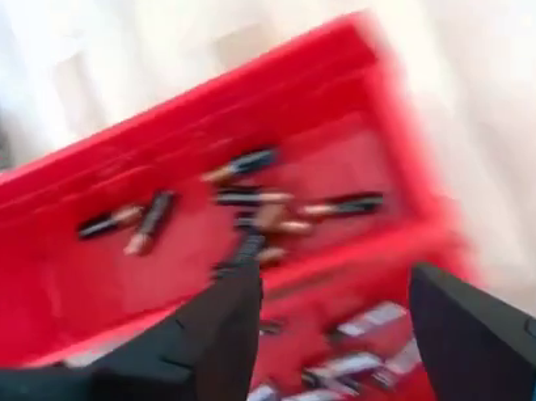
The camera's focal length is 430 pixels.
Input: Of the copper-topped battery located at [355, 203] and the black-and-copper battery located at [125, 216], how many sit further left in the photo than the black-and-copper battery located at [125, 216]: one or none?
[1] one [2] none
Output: [2]
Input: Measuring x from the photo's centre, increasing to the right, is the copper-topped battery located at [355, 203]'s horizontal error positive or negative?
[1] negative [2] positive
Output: [2]
